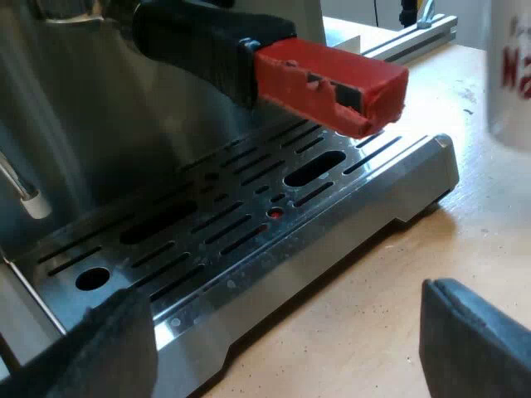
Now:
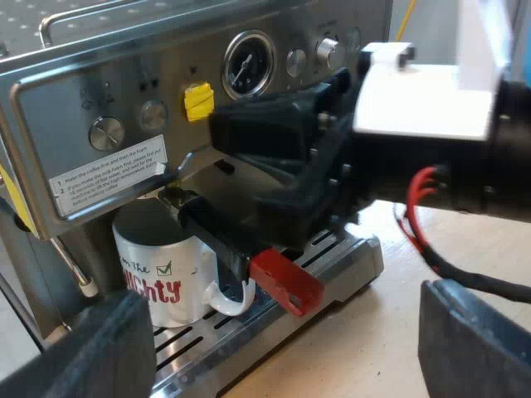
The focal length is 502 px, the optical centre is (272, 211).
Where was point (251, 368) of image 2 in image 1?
[281, 316]
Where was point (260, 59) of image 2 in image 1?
out of view
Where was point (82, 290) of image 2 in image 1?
[26, 207]
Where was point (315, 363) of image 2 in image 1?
[374, 305]
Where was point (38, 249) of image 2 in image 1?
out of view
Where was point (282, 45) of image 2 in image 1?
out of view
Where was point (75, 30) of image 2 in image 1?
out of view
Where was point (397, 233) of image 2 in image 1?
[468, 145]
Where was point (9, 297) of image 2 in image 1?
out of view
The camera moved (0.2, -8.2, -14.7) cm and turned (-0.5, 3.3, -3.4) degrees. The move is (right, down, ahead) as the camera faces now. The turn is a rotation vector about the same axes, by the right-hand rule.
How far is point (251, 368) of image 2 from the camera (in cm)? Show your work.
In image 1: (281, 316)
Lens distortion: small
Corrected for the turn = (281, 316) rotated by (0.5, -3.3, 3.4) degrees = (246, 311)
Shift in y = 311 - 368 = -57 px
Pixels from centre = 311 - 211 = 100 px
Depth = (focal length * move down - pixels from centre * move ahead) / shift = (502 * (-8.2) - 100 * (-14.7)) / (-57) = (-4116.4 - (-1470)) / (-57) = -2646.4 / (-57) = 46.4 cm
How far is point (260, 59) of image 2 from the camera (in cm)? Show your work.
In image 1: out of view, so can't triangulate
Estimated depth: about 32.8 cm
